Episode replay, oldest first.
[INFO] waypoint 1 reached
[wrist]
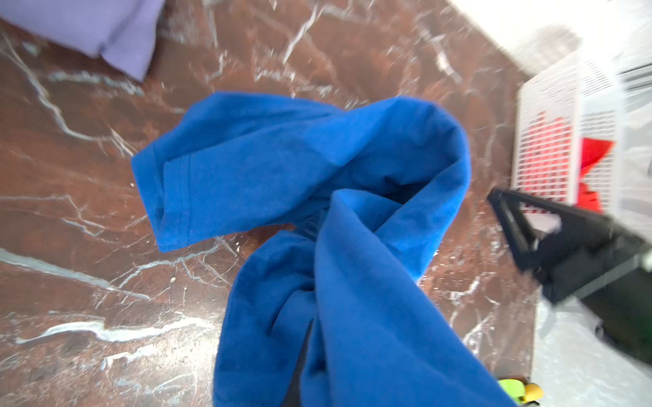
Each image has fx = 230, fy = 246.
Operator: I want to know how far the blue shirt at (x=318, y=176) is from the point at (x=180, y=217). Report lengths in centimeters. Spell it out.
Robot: twelve centimetres
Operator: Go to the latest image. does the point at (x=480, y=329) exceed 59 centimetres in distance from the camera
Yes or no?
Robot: no
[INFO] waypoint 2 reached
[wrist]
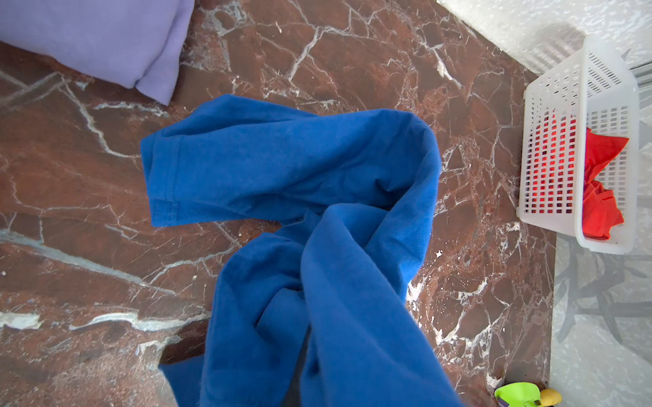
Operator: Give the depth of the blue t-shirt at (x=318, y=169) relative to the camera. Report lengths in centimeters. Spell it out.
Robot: twenty-four centimetres
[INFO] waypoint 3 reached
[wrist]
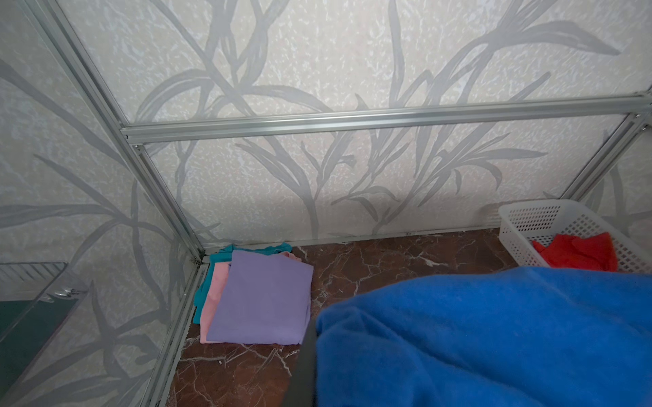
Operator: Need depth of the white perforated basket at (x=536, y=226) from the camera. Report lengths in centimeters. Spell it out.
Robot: seventy-three centimetres
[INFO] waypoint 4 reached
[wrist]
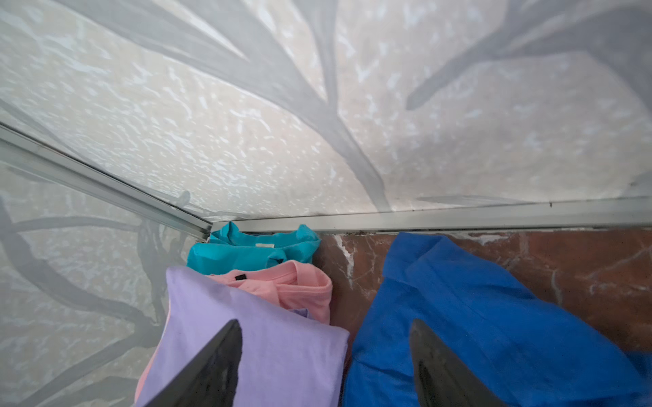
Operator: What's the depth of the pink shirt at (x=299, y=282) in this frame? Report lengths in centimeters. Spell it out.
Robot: twenty-five centimetres
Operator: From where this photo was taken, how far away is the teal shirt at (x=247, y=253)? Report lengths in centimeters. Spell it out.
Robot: thirty-two centimetres
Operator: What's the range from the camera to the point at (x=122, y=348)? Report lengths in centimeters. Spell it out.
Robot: thirty-eight centimetres
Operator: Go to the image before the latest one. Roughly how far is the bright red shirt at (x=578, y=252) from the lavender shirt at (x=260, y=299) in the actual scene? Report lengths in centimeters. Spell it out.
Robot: ninety centimetres
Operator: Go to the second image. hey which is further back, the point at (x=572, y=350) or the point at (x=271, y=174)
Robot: the point at (x=572, y=350)
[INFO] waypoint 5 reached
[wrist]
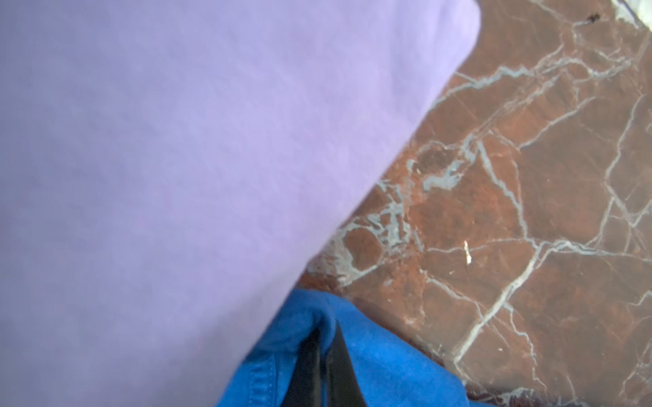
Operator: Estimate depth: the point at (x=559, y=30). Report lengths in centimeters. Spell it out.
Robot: twelve centimetres
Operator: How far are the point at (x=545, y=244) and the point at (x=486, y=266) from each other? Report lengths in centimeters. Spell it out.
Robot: four centimetres
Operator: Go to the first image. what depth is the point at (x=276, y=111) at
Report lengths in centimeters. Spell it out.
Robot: twenty-three centimetres
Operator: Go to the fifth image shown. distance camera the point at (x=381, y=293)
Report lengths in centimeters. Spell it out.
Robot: eleven centimetres
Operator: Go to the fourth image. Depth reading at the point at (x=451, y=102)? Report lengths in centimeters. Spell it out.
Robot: fifteen centimetres
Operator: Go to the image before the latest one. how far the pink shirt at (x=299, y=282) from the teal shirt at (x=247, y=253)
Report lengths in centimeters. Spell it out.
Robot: eleven centimetres
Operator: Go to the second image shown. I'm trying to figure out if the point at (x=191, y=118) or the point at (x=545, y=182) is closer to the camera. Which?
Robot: the point at (x=191, y=118)
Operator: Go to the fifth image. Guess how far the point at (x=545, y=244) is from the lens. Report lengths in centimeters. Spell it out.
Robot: thirteen centimetres
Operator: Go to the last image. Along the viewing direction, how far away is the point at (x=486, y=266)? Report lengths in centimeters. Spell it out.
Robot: twelve centimetres
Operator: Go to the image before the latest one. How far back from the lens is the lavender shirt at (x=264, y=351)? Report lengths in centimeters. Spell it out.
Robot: twenty centimetres
